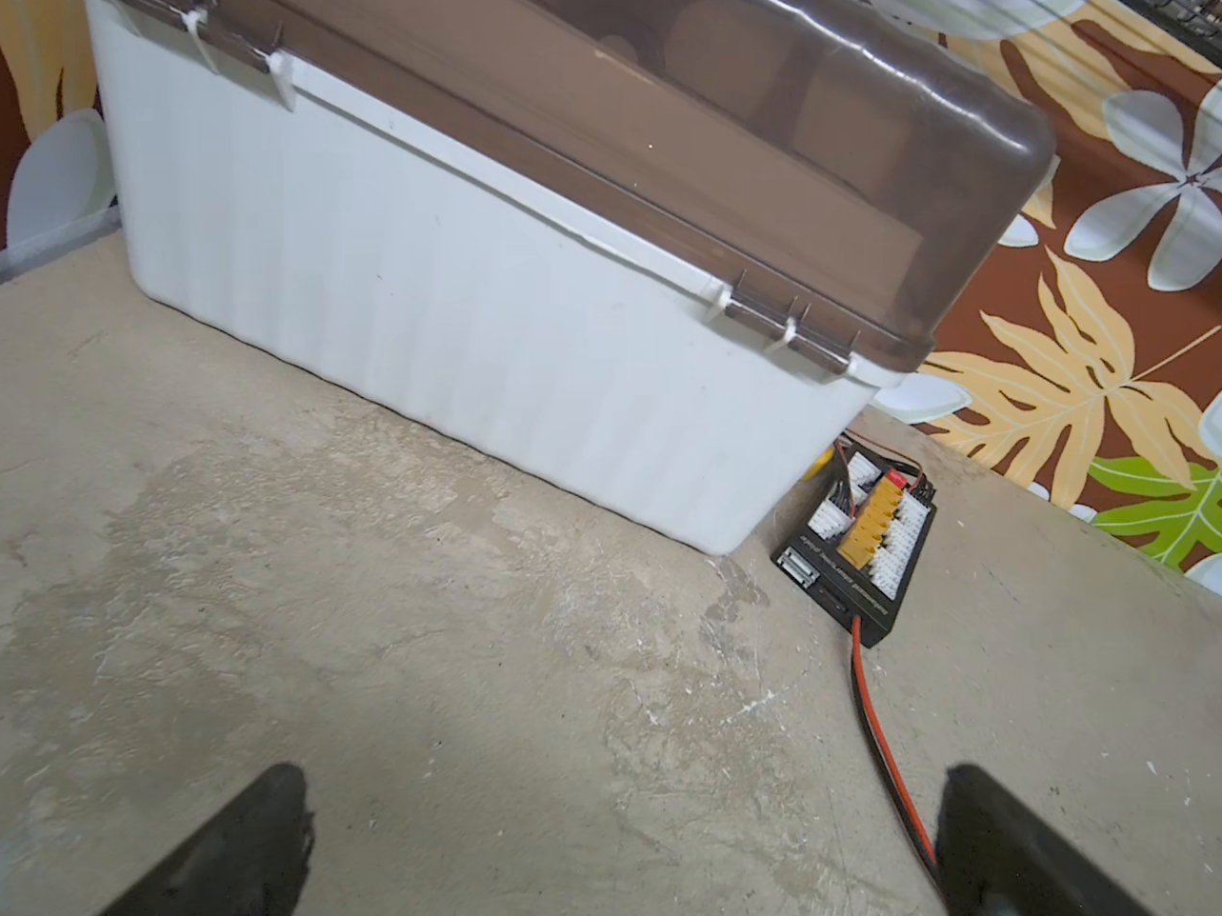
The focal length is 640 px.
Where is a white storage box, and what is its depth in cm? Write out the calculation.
Position in the image: (332, 228)
Edge pixels: (97, 68), (848, 419)
Span in the image = √((848 − 97)² + (419 − 68)²) = 829 px
Actual span ≈ 30.0 cm
Distance = focal length × actual span / span in the image = 640 × 30.0 / 829 = 23.2 cm
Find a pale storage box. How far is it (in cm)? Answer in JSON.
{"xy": [529, 156], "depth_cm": 21.8}
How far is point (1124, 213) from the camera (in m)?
0.458
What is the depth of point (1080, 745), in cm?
35.8
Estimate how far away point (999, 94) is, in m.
0.199
